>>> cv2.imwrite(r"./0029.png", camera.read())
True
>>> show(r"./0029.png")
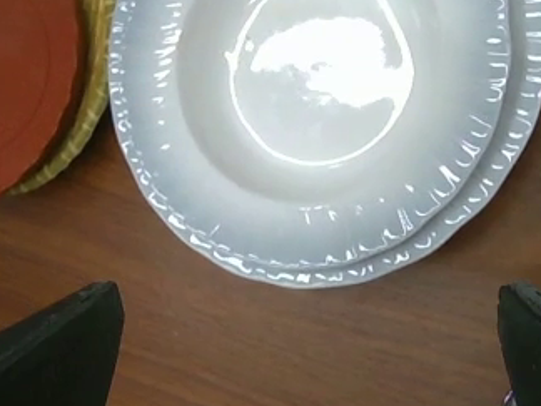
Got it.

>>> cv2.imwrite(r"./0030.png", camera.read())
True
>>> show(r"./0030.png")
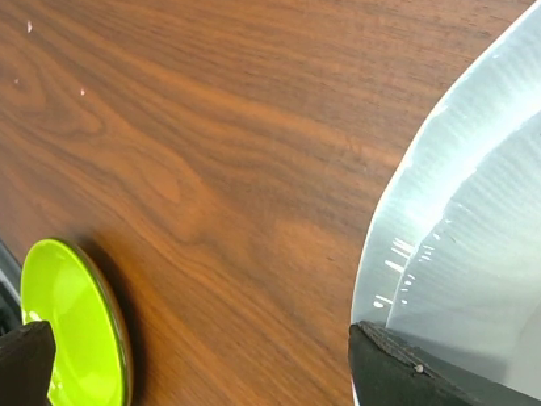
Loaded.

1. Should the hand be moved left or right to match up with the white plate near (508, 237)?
right
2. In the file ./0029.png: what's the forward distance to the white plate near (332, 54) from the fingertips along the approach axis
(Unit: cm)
17.0 cm
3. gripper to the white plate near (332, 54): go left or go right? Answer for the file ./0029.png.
right
